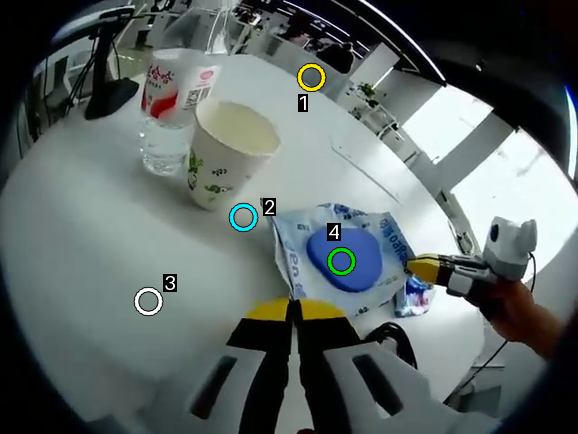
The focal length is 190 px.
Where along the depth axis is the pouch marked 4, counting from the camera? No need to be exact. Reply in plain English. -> It's roughly 186 mm from the lens.
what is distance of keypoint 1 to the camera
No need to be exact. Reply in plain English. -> About 809 mm.
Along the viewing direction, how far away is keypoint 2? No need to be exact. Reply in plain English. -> Maybe 181 mm.
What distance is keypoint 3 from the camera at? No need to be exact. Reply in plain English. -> Its depth is about 93 mm.
